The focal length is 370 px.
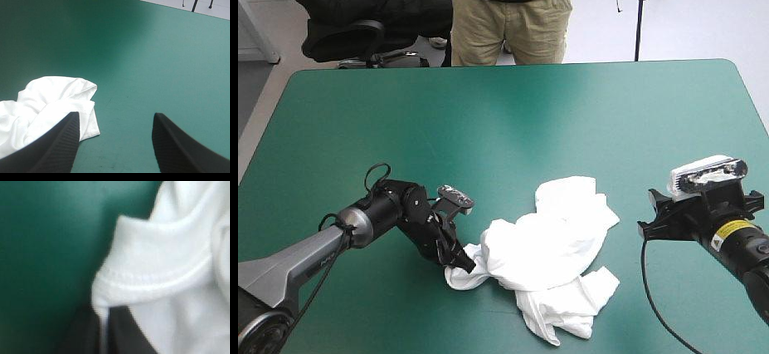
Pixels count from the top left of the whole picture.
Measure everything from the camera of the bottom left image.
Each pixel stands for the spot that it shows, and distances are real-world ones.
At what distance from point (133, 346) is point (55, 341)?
1.40 inches

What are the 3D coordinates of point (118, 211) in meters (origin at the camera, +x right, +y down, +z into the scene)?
(0.001, -0.017, 0.107)

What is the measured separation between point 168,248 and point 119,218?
1.7 cm

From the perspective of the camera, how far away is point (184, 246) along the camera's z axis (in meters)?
0.11

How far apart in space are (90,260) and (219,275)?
40 millimetres

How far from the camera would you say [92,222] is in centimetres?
10.6

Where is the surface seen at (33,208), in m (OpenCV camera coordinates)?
(-0.023, -0.016, 0.100)

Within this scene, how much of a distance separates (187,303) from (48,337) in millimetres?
46

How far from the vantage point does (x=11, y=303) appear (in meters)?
0.11

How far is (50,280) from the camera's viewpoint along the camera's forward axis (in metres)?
0.11

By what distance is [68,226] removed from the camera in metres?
0.10

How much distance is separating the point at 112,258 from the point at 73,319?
0.82 inches

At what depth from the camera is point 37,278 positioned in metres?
0.11

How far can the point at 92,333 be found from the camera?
98 millimetres

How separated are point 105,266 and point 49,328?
1.09 inches

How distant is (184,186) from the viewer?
10.3cm

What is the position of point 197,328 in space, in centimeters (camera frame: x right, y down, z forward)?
(2.7, 2.0, 12.4)

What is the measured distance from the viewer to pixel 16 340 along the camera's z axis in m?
0.12
